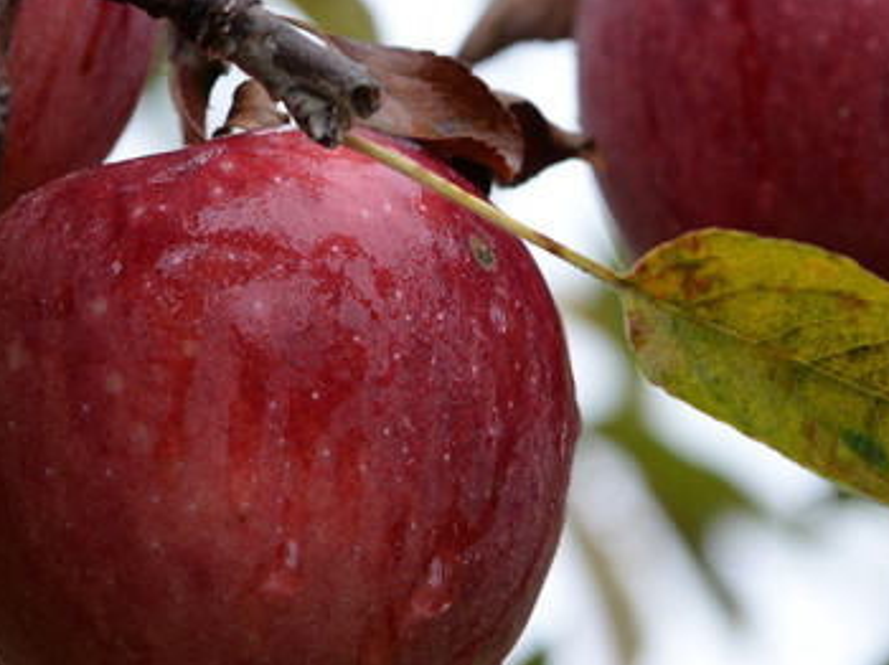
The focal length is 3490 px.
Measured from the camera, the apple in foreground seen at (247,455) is 16.5 inches away.
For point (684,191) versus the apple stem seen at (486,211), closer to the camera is the apple stem seen at (486,211).
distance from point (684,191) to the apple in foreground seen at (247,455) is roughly 4.2 inches
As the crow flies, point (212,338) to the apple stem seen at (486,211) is 1.5 inches.
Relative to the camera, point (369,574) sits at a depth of 16.7 inches.
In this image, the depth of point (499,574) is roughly 17.2 inches.
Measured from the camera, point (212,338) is 16.7 inches away.
